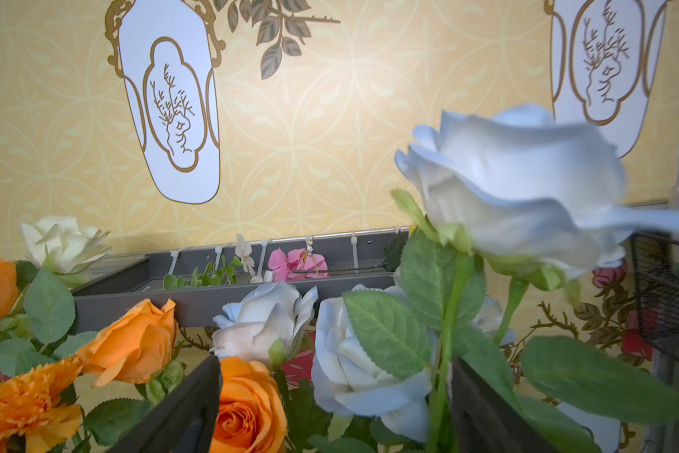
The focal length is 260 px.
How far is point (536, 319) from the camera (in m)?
0.390
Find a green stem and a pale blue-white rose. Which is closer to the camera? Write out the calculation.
Green stem: pixel (440, 398), depth ≈ 8.0 cm
Pale blue-white rose: pixel (272, 316), depth ≈ 17.6 cm
Compare the depths: 8.0 < 17.6
Closer: green stem
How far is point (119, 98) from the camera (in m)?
0.368
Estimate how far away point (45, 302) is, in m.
0.237
